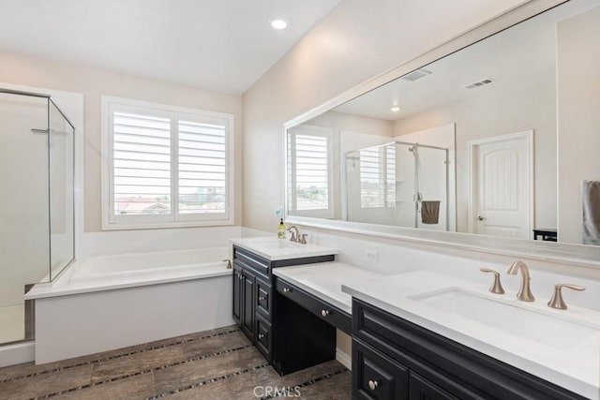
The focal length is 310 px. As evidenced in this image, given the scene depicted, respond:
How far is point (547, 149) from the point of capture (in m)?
1.23

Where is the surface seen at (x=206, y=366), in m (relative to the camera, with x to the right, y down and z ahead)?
(-0.72, 1.28, 2.37)

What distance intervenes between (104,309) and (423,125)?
112 inches

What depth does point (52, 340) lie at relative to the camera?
243cm

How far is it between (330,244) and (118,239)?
8.62ft

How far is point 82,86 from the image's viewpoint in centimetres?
346

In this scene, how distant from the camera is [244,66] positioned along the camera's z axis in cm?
346

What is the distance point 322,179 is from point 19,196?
10.5ft

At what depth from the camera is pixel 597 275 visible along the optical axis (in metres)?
1.12

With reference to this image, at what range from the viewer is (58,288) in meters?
2.48

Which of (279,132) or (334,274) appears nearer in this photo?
(334,274)

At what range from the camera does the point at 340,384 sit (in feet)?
7.02

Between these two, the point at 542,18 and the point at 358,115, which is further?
the point at 358,115

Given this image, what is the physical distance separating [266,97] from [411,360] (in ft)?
10.4

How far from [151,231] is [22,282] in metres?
1.31

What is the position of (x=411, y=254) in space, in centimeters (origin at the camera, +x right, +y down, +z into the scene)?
(66, 32, 183)

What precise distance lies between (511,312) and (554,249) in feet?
0.99

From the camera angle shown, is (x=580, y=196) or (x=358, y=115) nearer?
(x=580, y=196)

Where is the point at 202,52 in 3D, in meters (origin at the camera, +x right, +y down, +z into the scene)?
(-1.00, -1.51, 3.17)

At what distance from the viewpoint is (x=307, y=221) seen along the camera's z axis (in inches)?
112

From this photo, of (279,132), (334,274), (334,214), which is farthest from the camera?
(279,132)

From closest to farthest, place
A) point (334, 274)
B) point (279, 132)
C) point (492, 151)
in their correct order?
point (492, 151) → point (334, 274) → point (279, 132)

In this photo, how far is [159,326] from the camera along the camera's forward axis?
2.81 metres
